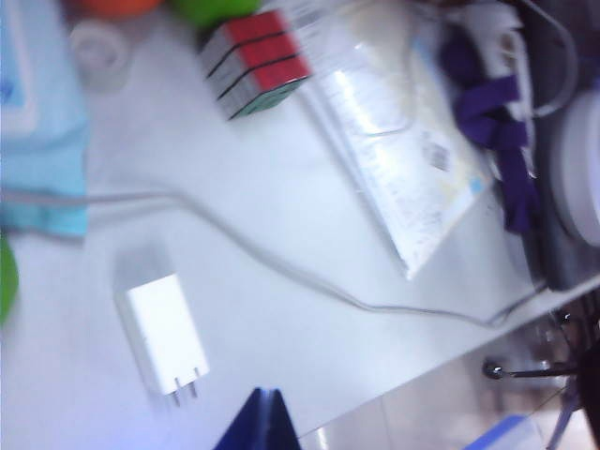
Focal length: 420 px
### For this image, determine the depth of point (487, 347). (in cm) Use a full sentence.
Point (487, 347) appears at a camera distance of 173.3cm.

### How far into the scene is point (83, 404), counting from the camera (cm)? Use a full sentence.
The camera sees point (83, 404) at a depth of 26.8cm.

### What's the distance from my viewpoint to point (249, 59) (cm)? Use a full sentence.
From the viewpoint of this photo, point (249, 59) is 31.2cm away.

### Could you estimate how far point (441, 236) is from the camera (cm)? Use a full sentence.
The camera depth at point (441, 236) is 48.6cm.

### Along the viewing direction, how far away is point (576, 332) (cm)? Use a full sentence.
Point (576, 332) has a depth from the camera of 195.4cm.

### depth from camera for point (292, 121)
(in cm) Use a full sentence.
The camera sees point (292, 121) at a depth of 39.9cm.

